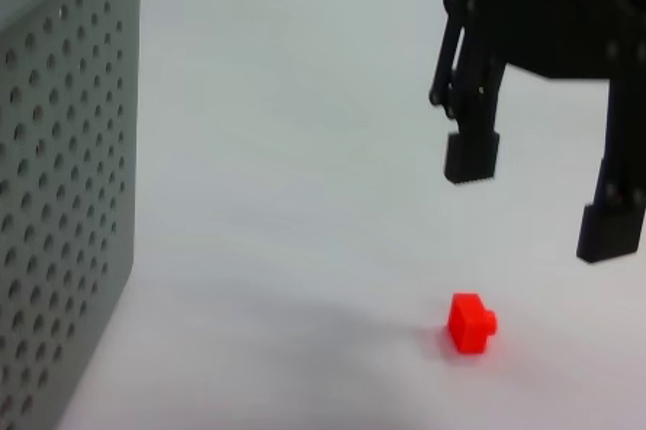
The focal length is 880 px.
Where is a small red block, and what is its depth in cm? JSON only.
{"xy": [472, 321], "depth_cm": 31.9}
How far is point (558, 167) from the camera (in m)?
0.44
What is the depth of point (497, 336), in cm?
33.4
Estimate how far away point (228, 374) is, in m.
0.31
